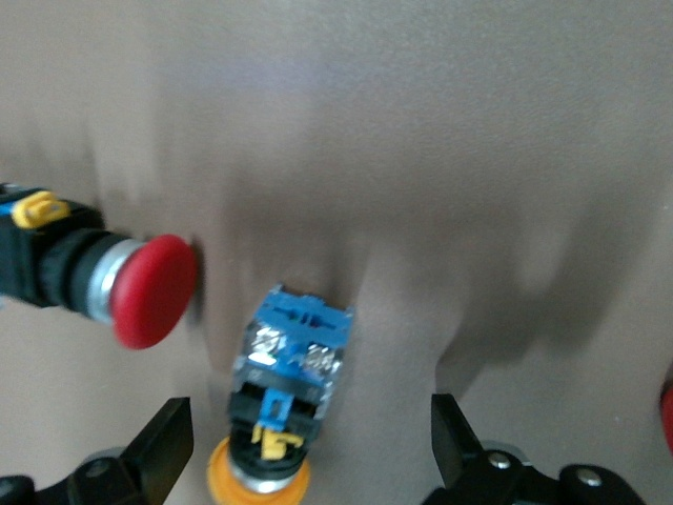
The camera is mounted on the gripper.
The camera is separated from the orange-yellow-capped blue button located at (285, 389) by 12 centimetres.
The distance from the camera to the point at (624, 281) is 13 centimetres.
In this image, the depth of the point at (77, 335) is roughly 17 centimetres.
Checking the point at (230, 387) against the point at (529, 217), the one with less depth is the point at (529, 217).
